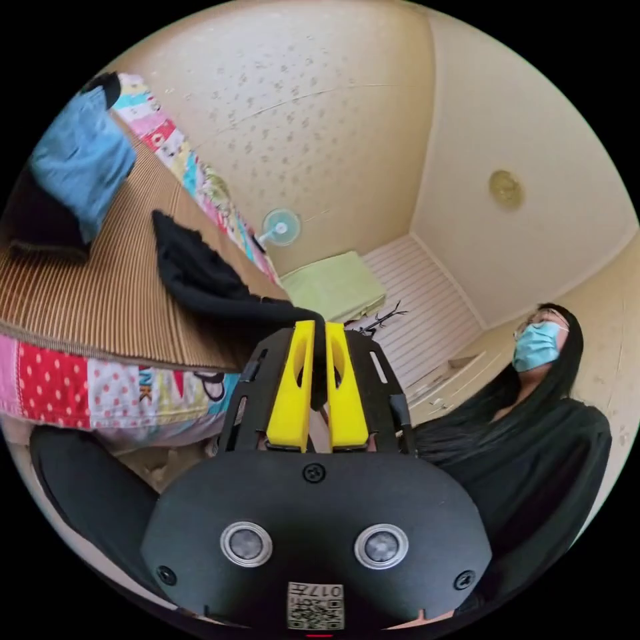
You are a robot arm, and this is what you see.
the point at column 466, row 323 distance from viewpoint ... 262.8 cm.
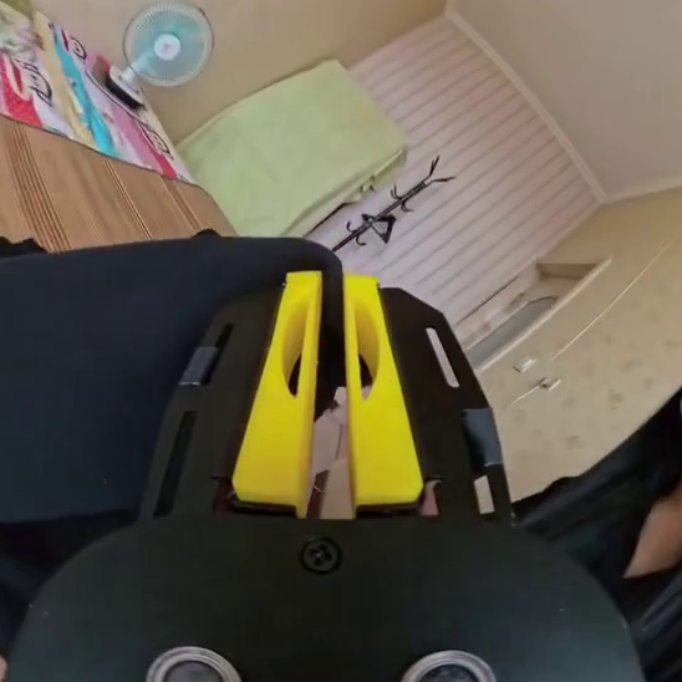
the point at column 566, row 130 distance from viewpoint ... 227.1 cm.
